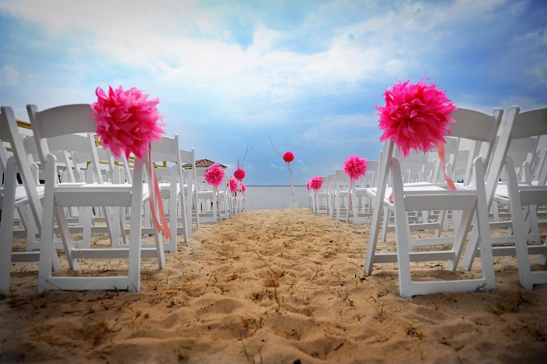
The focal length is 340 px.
Can I get the width of the white folding chair at (436, 201)?
approximately 0.49 m

I want to know how far the white folding chair at (436, 201) is from the camera.
approximately 1.40 m

need width of the large pink pom-pom at (415, 116)
approximately 0.30 m

